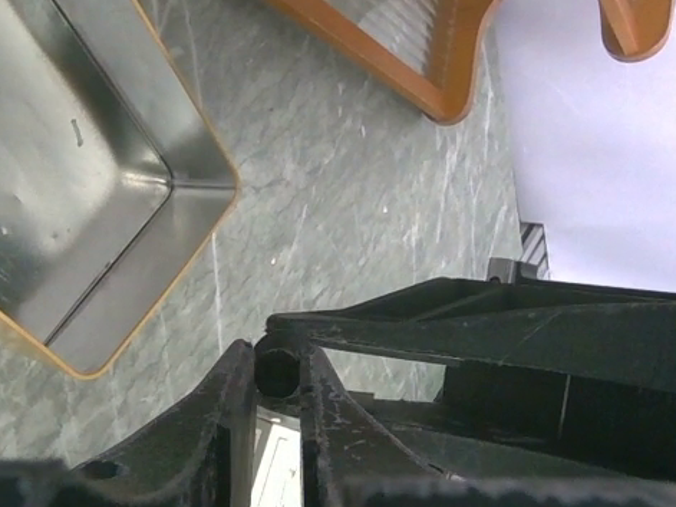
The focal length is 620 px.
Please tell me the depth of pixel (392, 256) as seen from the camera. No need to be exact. 20 in or so.
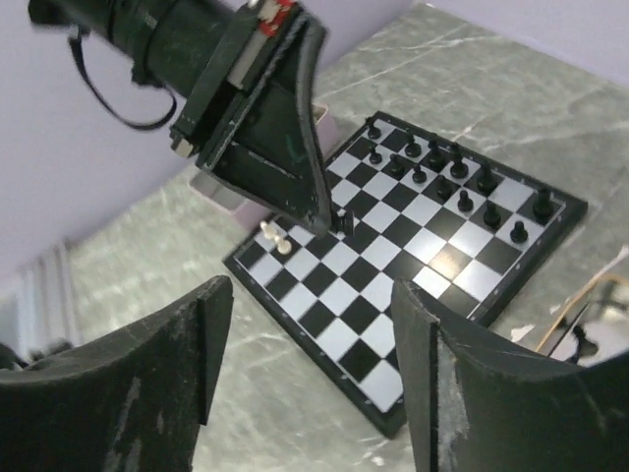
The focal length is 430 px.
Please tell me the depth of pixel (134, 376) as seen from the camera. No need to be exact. 3 in or so.
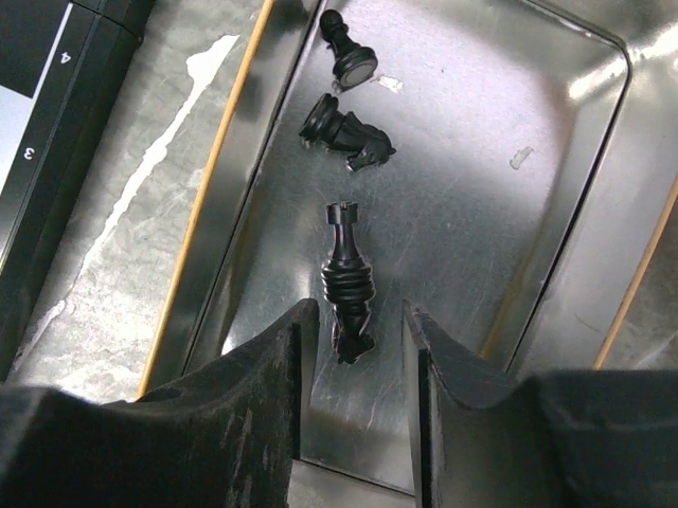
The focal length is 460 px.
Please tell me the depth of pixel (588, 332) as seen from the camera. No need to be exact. 5 in or so.
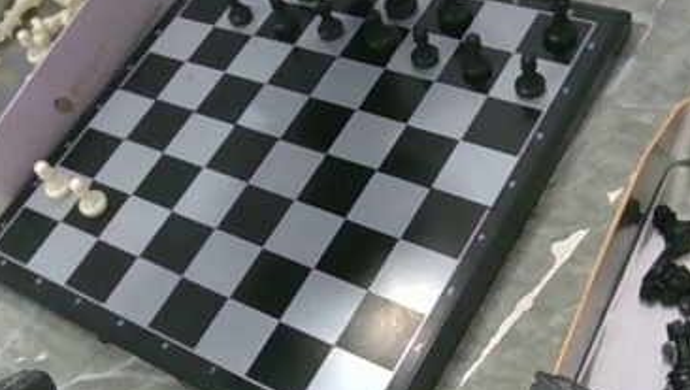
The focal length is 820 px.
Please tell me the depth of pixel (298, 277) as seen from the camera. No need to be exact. 16 in or so.
